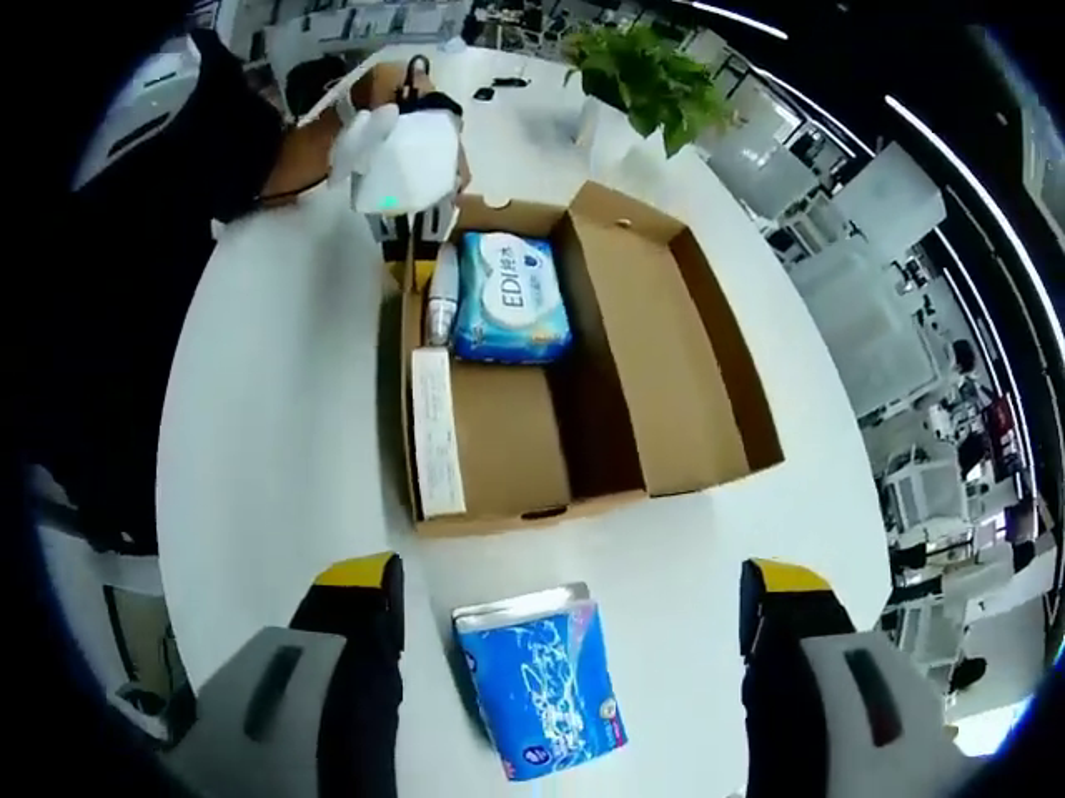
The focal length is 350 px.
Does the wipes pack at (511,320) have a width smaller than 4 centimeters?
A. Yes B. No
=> B
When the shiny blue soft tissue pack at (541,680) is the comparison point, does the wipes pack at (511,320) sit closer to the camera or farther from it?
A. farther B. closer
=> A
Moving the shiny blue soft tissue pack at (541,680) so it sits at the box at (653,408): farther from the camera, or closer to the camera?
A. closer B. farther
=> B
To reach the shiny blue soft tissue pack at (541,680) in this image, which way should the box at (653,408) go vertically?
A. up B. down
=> B
